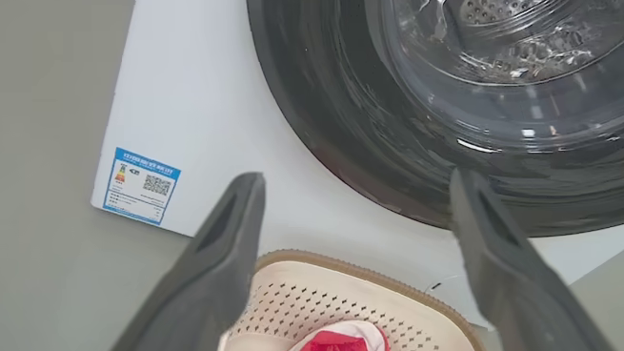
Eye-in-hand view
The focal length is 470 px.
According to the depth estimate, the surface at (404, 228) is 55.1 cm from the camera.
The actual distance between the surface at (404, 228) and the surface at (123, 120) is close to 32.8 cm.
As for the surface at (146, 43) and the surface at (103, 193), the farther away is the surface at (103, 193).
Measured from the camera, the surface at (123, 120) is 47.9 cm away.
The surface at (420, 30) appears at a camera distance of 39.8 cm.
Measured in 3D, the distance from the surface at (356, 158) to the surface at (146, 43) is 21.9 cm.
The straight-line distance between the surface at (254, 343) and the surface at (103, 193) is 24.5 cm.
